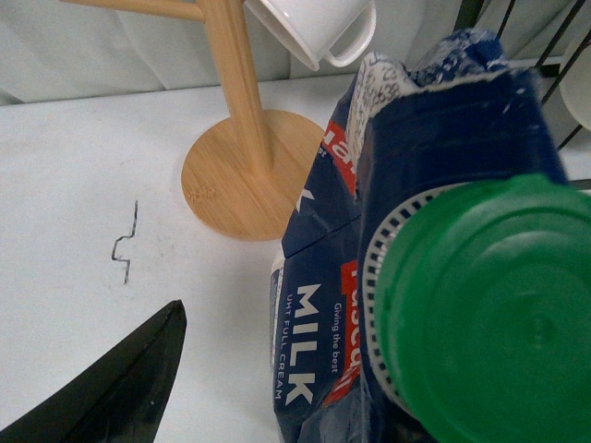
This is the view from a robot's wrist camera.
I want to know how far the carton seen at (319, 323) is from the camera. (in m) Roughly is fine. About 0.12 m.
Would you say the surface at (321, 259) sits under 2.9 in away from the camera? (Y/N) N.
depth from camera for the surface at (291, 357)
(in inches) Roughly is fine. About 5 in.
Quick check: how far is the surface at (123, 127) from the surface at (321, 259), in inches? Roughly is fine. About 11 in.
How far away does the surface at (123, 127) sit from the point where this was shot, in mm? About 338 mm.
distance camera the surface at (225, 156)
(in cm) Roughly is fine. About 30 cm.
